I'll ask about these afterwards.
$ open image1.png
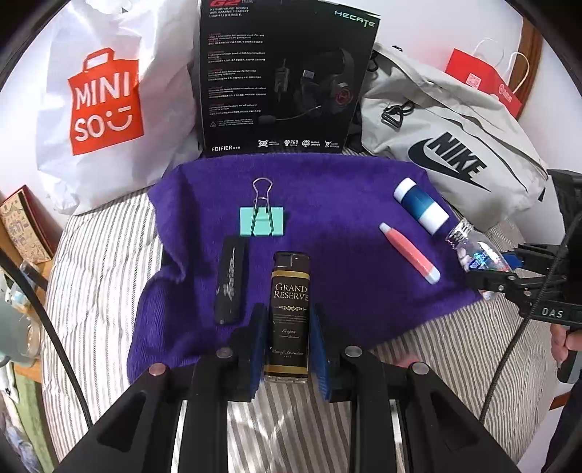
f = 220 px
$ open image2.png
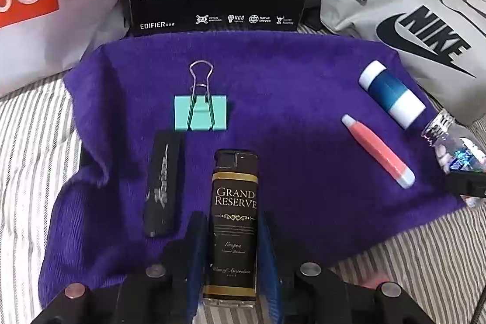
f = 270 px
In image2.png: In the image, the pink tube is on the right.
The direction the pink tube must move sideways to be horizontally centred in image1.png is left.
